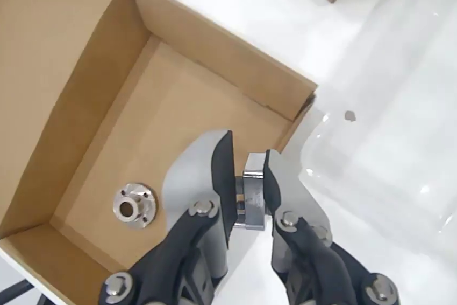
How wide does the silver flange hub at pixel (134, 205) measure? (Unit: inches) Number only.
=> 2.2
